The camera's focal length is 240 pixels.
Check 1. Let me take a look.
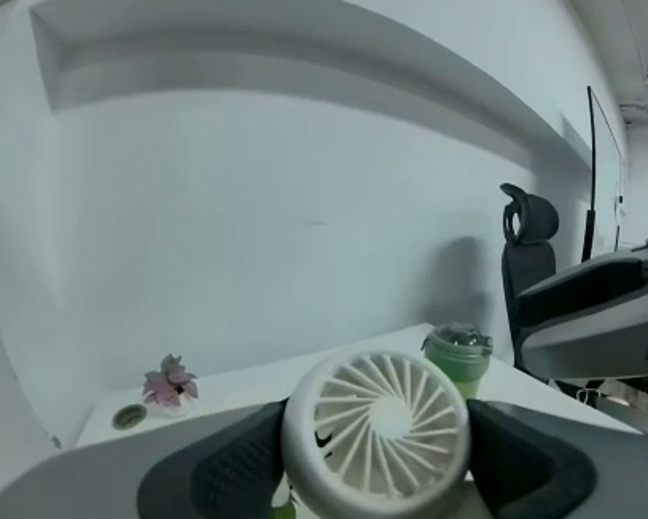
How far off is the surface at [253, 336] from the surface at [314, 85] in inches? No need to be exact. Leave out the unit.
23
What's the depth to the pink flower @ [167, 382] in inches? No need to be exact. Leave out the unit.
13
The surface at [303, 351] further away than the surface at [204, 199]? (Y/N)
Y.
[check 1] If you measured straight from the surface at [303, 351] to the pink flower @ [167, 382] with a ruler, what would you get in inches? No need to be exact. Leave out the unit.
13
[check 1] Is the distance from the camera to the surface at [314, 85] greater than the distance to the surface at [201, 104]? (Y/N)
Y.
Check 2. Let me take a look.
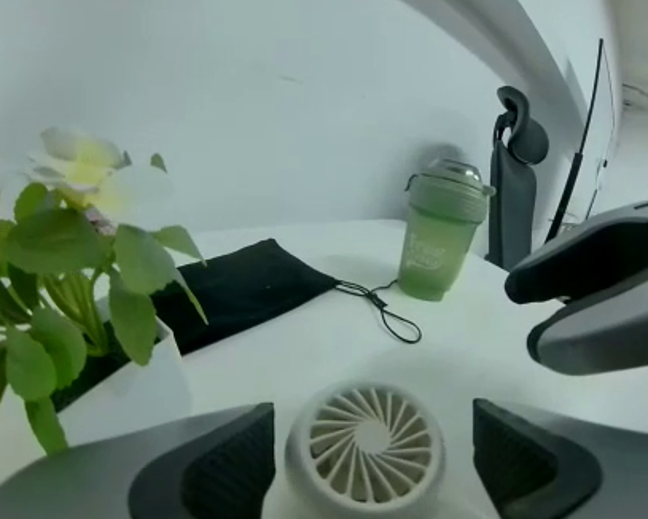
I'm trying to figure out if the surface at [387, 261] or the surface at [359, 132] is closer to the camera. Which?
surface at [387, 261]
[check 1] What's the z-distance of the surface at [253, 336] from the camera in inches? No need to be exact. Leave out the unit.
21
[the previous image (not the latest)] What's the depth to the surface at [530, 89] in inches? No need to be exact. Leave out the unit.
22
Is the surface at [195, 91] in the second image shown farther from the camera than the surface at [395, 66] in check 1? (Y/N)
N.
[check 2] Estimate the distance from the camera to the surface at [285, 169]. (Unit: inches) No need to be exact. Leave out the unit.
20
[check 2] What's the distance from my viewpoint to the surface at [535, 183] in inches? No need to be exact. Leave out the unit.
25
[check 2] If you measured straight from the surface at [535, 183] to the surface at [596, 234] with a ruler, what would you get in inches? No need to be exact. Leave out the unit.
33
